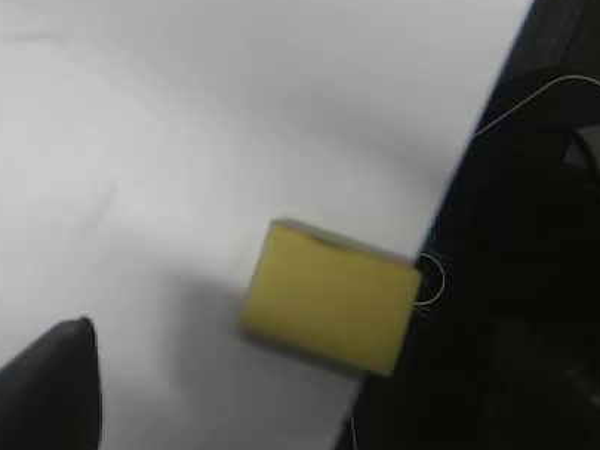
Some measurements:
Looking at the picture, what's the actual width of the eraser?
[A] 6.0 centimetres
[B] 3.1 centimetres
[C] 11.5 centimetres
[D] 22.3 centimetres
[B] 3.1 centimetres
